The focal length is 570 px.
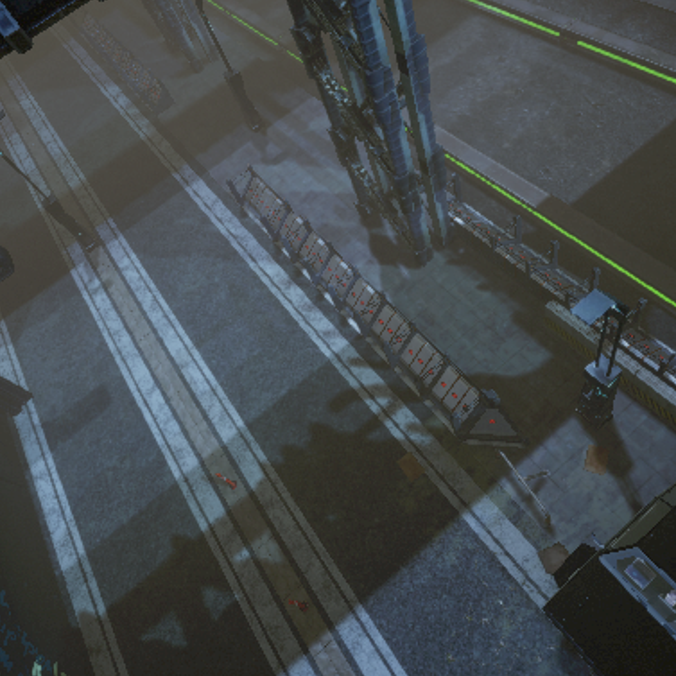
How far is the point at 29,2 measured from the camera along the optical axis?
666cm

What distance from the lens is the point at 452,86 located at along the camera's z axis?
2091 cm

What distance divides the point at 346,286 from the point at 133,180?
436 inches

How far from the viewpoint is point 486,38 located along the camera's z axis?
21.7m

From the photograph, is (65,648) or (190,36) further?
(190,36)

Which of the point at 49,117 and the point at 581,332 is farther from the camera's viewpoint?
the point at 49,117

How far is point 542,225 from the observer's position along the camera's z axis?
16894 millimetres

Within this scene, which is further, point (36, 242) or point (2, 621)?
point (36, 242)

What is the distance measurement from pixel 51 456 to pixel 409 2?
1503 cm

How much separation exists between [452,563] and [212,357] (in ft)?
27.4

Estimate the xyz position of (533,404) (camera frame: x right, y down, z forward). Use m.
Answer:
(4.50, 1.44, 13.74)

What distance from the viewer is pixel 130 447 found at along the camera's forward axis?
1608 centimetres

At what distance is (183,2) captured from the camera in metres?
21.6

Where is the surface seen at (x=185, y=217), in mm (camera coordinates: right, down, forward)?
(-5437, -4354, 19832)

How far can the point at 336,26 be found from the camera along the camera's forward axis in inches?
418

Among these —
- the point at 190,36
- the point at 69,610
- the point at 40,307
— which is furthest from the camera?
the point at 190,36

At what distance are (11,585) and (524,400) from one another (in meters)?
12.3

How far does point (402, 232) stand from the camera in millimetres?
15871

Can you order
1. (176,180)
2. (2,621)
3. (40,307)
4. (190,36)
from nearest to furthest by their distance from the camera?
(2,621), (40,307), (176,180), (190,36)

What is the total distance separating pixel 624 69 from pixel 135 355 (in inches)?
736

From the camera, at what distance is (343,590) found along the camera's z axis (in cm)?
1303

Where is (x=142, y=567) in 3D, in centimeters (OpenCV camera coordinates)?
(-476, 544, 1443)

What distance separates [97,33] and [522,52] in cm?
2079
